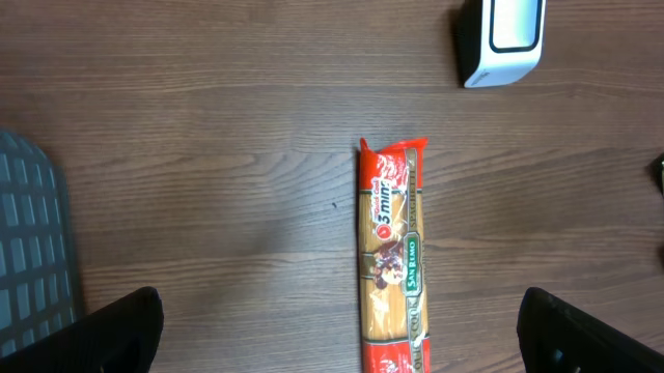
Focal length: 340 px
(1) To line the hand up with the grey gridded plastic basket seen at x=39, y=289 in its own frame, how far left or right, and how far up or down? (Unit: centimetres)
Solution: left by 25.0 centimeters and down by 13.1 centimeters
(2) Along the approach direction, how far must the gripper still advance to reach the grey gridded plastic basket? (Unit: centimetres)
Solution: 14.5 centimeters
